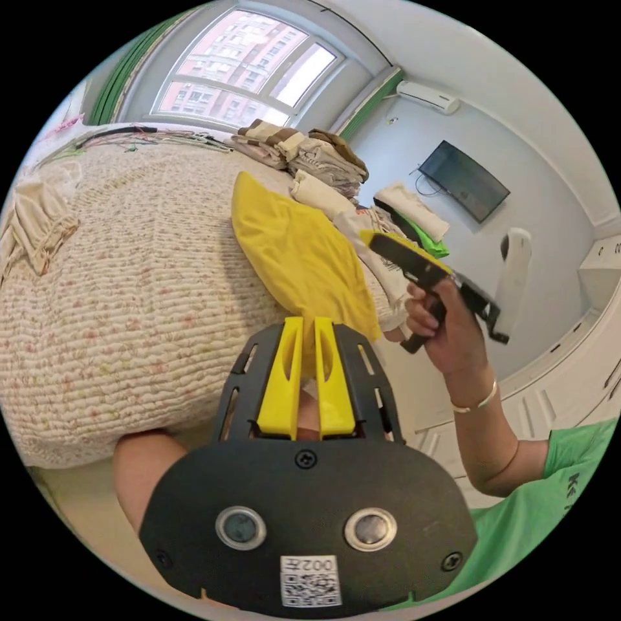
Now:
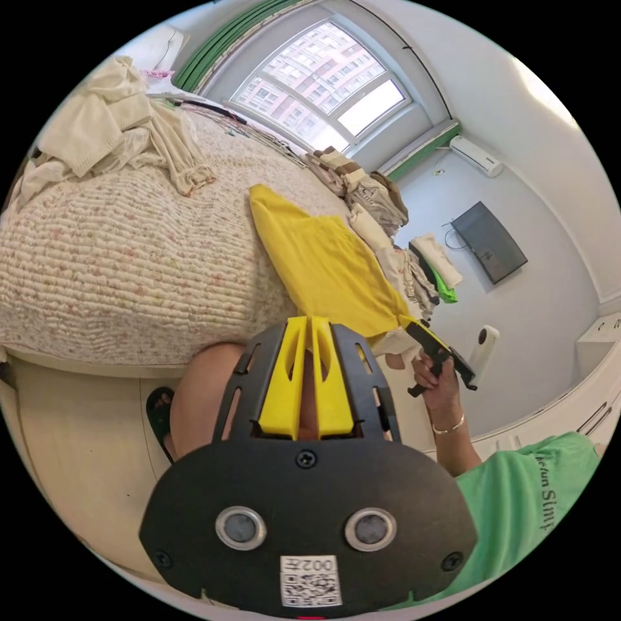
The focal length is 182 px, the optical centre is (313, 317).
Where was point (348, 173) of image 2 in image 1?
[282, 141]
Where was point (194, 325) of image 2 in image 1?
[79, 437]
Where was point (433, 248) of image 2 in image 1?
[404, 197]
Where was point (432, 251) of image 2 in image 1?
[404, 202]
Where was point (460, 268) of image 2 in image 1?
[442, 214]
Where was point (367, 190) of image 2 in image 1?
[309, 152]
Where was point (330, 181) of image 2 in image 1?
[264, 156]
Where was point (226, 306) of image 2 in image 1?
[89, 411]
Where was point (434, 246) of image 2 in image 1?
[405, 195]
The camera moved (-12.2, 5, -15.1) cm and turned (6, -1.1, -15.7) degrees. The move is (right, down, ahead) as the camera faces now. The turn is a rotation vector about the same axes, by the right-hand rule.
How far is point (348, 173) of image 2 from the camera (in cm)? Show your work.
In image 1: (282, 141)
Lens distortion: too large to triangulate
Estimated depth ≈ 92.6 cm
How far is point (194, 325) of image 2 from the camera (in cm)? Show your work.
In image 1: (79, 437)
Lens distortion: too large to triangulate
Estimated depth ≈ 19.9 cm
